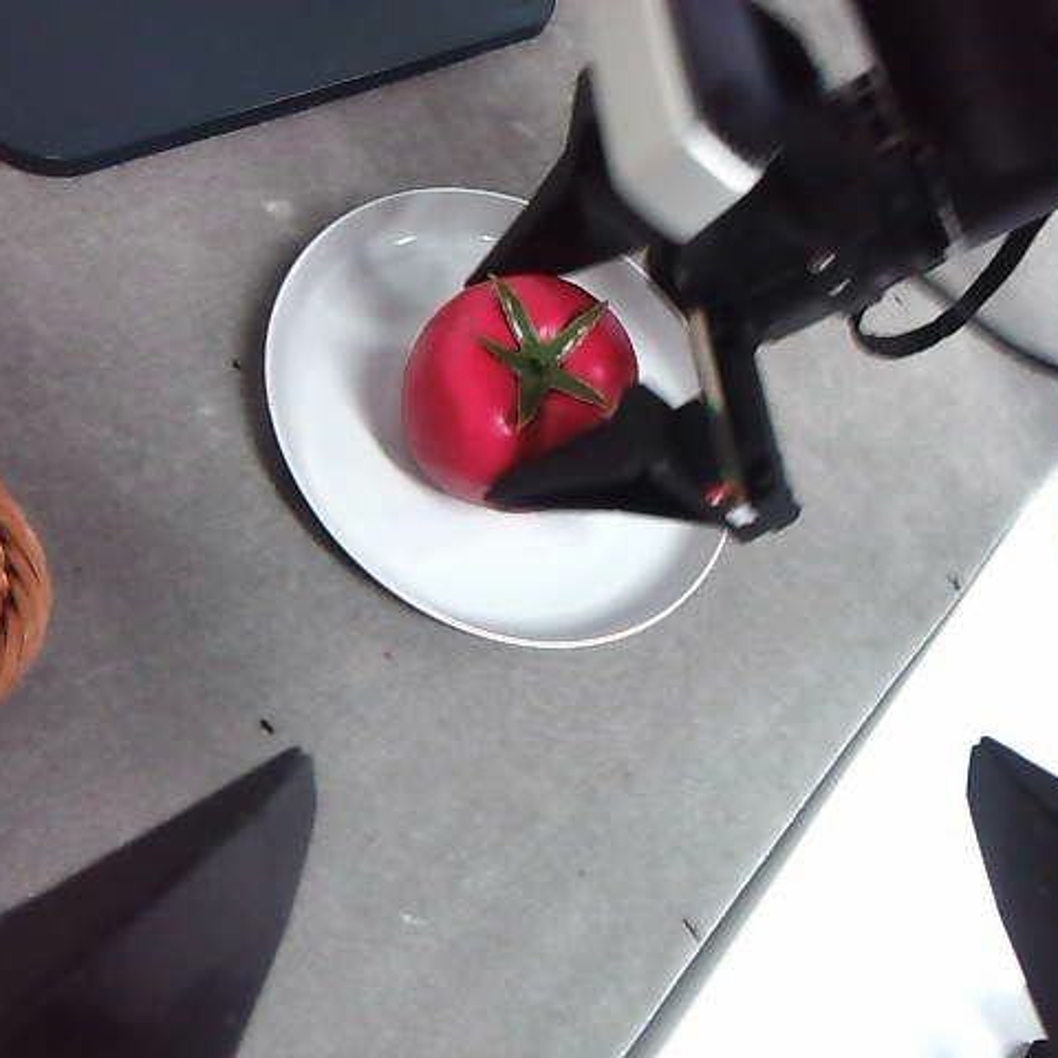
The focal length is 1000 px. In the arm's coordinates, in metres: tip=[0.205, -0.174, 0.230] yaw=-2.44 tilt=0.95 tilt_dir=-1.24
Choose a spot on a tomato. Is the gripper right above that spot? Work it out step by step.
Tomato: at (521, 386)
Going straight down, the gripper lands at: (325, 954)
Error right in the image ≈ 0.026 m
Error up in the image ≈ 0.164 m
Image right, in the arm's axes = (cos(yaw), sin(yaw)) = (cos(-2.44), sin(-2.44)) = (-0.764, -0.645)
Image up, in the arm's axes = (-sin(yaw), cos(yaw)) = (0.645, -0.764)
Move = error right × image right + error up × image up = 0.026 × (-0.764, -0.645) + 0.164 × (0.645, -0.764) = (0.086, -0.142) m
Target = tip + move = (0.205, -0.174) + (0.086, -0.142) = (0.291, -0.316) m
Length of the move = √(0.086² + (-0.142)²) = 0.166 m
Lined up (within 0.02 m)? 0.166 ≥ 0.02, so no
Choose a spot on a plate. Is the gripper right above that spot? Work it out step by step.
Plate: at (366, 289)
Going straight down, the gripper lands at: (325, 954)
Error right in the image ≈ -0.021 m, ignoring height (the point only appears right of the landing spot because of the viewpoint)
Error up in the image ≈ 0.225 m
Image right, in the arm's axes = (cos(yaw), sin(yaw)) = (cos(-2.44), sin(-2.44)) = (-0.764, -0.645)
Image up, in the arm's axes = (-sin(yaw), cos(yaw)) = (0.645, -0.764)
Move = error right × image right + error up × image up = -0.021 × (-0.764, -0.645) + 0.225 × (0.645, -0.764) = (0.161, -0.158) m
Target = tip + move = (0.205, -0.174) + (0.161, -0.158) = (0.366, -0.332) m
Length of the move = √(0.161² + (-0.158)²) = 0.226 m
Lined up (within 0.02 m)? 0.226 ≥ 0.02, so no
